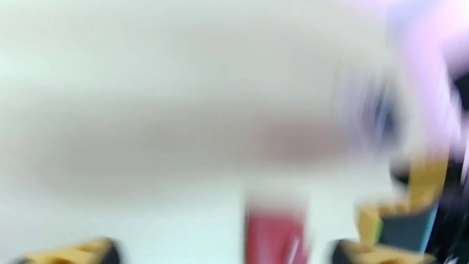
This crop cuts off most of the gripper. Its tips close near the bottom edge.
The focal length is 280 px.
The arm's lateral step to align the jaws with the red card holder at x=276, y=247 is 2in right.
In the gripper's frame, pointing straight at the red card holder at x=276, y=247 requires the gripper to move down.
